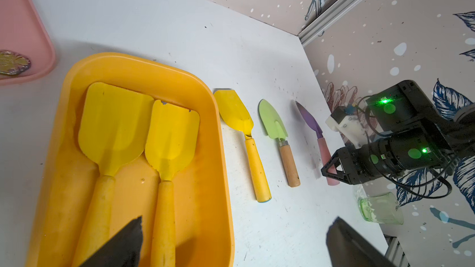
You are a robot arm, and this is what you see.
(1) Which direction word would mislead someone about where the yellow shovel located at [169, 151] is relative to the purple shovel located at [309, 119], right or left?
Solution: Right.
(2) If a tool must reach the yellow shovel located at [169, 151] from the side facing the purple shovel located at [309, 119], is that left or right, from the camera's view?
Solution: Right.
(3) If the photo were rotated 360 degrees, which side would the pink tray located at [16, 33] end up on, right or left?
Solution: Left.
